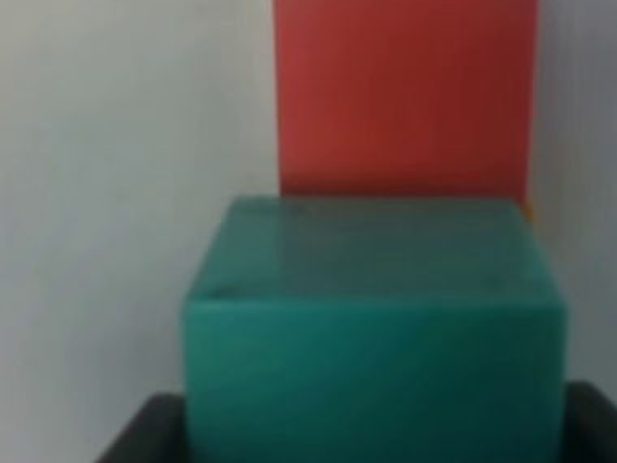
**Quick one: depth of the point at [237, 445]?**
10.8 centimetres

**what is distance between the red block located at [406, 69] and the teal-green block located at [377, 361]**
5.9 centimetres

**How far are the point at [427, 411] and the point at [385, 410] from each other?**
0.5 centimetres

**please estimate depth for the teal-green block located at [377, 361]**
10.6 centimetres

